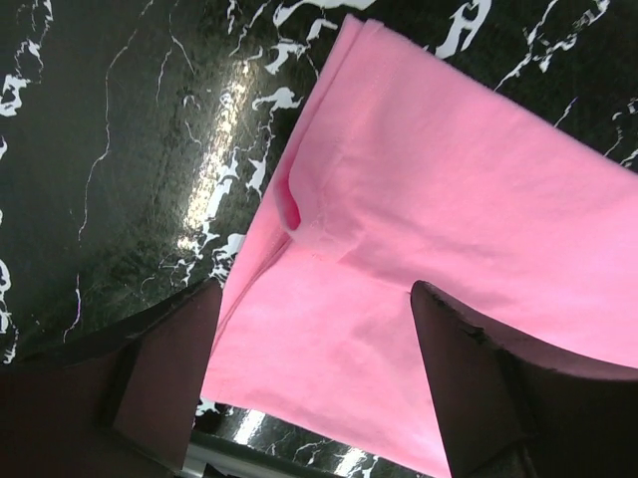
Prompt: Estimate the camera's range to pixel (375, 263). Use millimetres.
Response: That's 215 mm.

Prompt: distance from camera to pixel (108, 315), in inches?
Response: I'd estimate 9.1 in.

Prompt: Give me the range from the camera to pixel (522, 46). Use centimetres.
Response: Approximately 17.1 cm.

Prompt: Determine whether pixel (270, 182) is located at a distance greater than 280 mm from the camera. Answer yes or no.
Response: No.

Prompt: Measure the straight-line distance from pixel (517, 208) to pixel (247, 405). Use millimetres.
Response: Straight line: 202 mm.

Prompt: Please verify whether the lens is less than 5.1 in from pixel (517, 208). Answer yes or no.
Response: No.

